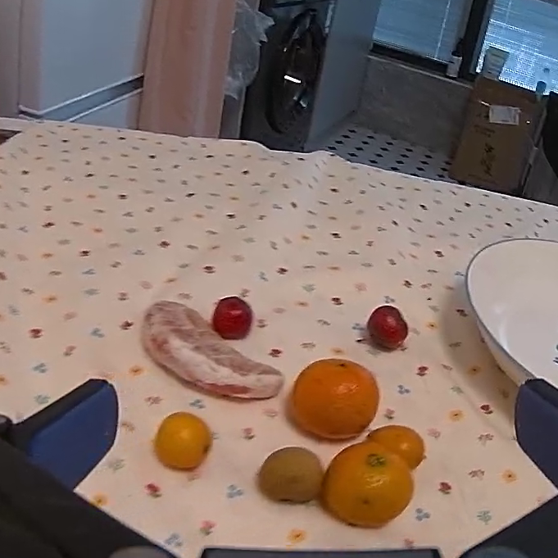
Do you think the small smooth orange fruit at column 336, row 393 is narrow enough for the gripper fingers if they open to 0.02 metres? Reply YES or NO. -> NO.
To get to the small smooth orange fruit at column 336, row 393 in this view, which way must the peeled pink segment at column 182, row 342 slide, left or right? -> Right.
